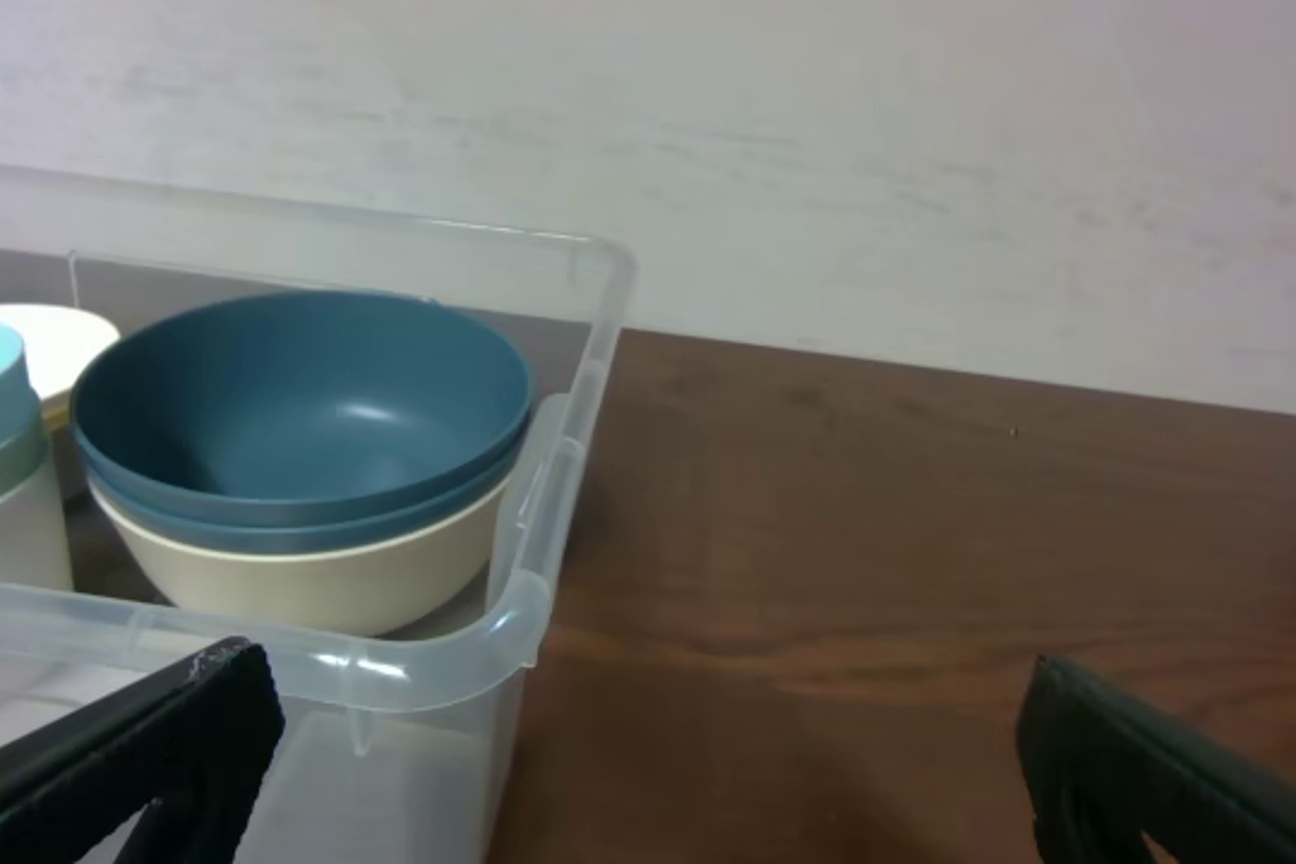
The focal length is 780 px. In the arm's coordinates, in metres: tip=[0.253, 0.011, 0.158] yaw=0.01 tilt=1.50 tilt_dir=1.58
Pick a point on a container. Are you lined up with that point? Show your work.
Container: pixel (550, 483)
Going straight down, the gripper lands: below the image
Error right in the image ≈ -0.024 m
Error up in the image ≈ 0.126 m
Image right, in the arm's axes = (cos(yaw), sin(yaw)) = (cos(0.01), sin(0.01)) = (1.000, 0.010)
Image up, in the arm's axes = (-sin(yaw), cos(yaw)) = (-0.010, 1.000)
Move = error right × image right + error up × image up = -0.024 × (1.000, 0.010) + 0.126 × (-0.010, 1.000) = (-0.025, 0.126) m
Target = tip + move = (0.253, 0.011) + (-0.025, 0.126) = (0.228, 0.137) m
Length of the move = √((-0.025)² + 0.126²) = 0.128 m
Lined up (within 0.02 m)? 0.128 ≥ 0.02, so no
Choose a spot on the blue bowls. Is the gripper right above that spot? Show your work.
Blue bowls: pixel (310, 409)
Going straight down, the gripper lands: below the image
Error right in the image ≈ -0.155 m
Error up in the image ≈ 0.272 m
Image right, in the arm's axes = (cos(yaw), sin(yaw)) = (cos(0.01), sin(0.01)) = (1.000, 0.010)
Image up, in the arm's axes = (-sin(yaw), cos(yaw)) = (-0.010, 1.000)
Move = error right × image right + error up × image up = -0.155 × (1.000, 0.010) + 0.272 × (-0.010, 1.000) = (-0.158, 0.270) m
Target = tip + move = (0.253, 0.011) + (-0.158, 0.270) = (0.095, 0.281) m
Length of the move = √((-0.158)² + 0.270²) = 0.313 m
Lined up (within 0.02 m)? 0.313 ≥ 0.02, so no
